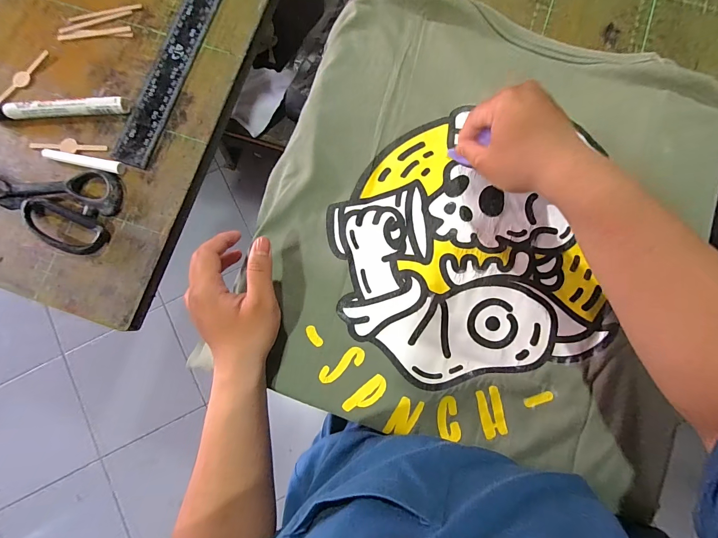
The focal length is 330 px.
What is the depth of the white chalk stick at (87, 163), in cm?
33.0
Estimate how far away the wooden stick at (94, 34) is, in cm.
36.0
